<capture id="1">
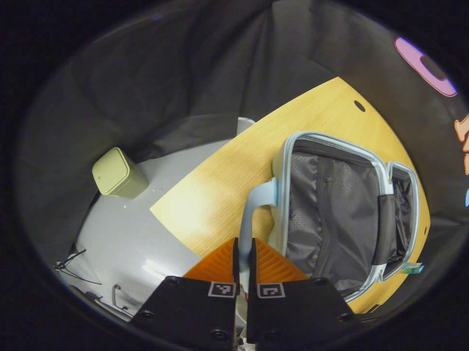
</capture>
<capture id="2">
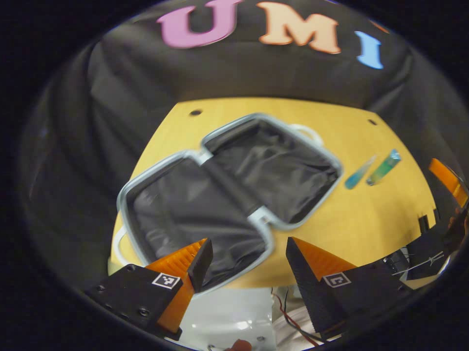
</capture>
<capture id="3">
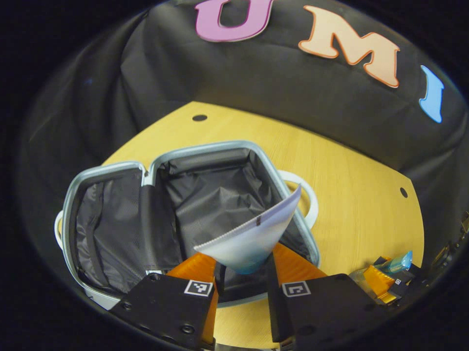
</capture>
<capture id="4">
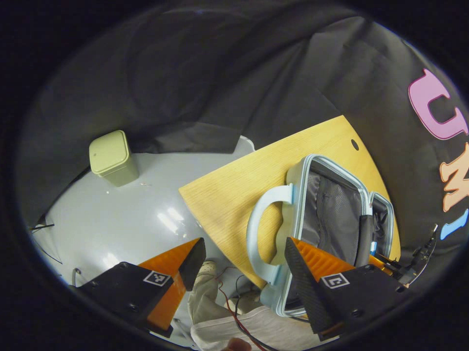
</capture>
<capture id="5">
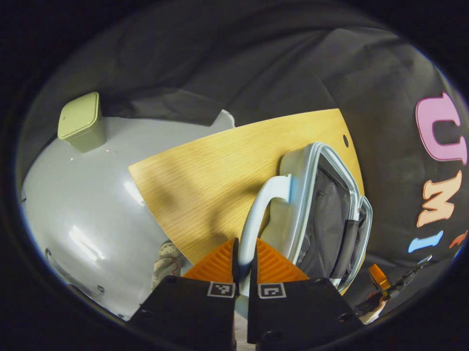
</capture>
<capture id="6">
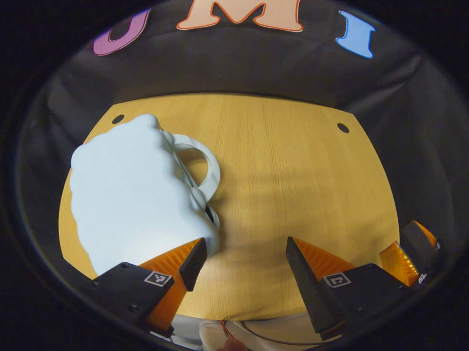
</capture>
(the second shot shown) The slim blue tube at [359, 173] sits 35.2 centimeters from the camera.
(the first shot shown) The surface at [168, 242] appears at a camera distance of 73.2 centimeters.
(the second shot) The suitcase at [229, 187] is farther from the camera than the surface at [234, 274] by 9.3 centimeters.
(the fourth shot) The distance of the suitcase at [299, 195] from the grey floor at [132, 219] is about 93.4 centimeters.
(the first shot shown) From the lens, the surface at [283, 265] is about 8.7 centimeters away.
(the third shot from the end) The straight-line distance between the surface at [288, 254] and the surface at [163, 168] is 96.3 centimeters.
